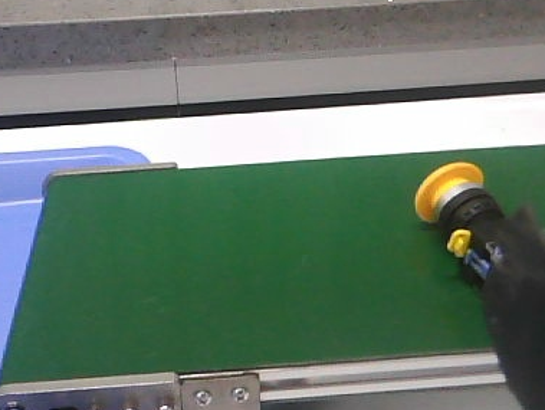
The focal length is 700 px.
Judging by depth only, is the spot at (x=298, y=285) nearer to the viewer than the spot at (x=508, y=229)? Write 1 for yes and 0 for no.
0
Judging by depth only, is the spot at (x=387, y=184) nearer to the viewer than the spot at (x=110, y=30)? Write 1 for yes and 0 for no.
1
Judging by depth only, is the spot at (x=495, y=205) nearer to the viewer than the spot at (x=413, y=45)? Write 1 for yes and 0 for no.
1
What's the depth of the spot at (x=400, y=351) in this frame (centimeters)? Use a full sentence.
The camera is separated from the spot at (x=400, y=351) by 31.9 cm.
